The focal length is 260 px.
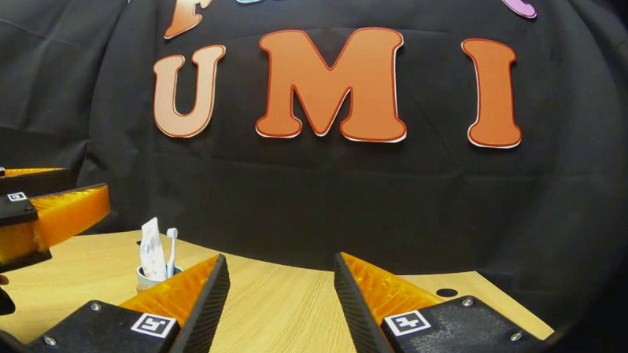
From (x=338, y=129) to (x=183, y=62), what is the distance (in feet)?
1.721

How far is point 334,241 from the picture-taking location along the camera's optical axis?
608mm

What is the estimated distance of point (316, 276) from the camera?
1.952ft

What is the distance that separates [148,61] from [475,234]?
1176 millimetres

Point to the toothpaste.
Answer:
[152, 255]

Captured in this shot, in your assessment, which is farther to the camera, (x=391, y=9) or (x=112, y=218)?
(x=112, y=218)

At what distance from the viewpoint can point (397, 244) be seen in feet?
1.889

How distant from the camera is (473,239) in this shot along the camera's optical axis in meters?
0.531

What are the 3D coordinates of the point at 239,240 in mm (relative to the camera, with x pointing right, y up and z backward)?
(-200, -208, -663)

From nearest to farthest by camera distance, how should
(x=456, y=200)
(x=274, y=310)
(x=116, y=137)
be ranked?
1. (x=274, y=310)
2. (x=456, y=200)
3. (x=116, y=137)

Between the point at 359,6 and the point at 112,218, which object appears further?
the point at 112,218

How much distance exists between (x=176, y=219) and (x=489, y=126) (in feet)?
2.992

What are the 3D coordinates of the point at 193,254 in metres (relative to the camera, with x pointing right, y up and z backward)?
(-0.334, -0.264, -0.634)

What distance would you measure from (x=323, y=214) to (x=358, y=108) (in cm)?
28.5

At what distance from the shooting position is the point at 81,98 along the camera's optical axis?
567mm

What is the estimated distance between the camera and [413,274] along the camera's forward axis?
1.899 ft

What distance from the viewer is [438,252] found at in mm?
555

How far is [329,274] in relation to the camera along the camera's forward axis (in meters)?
0.605
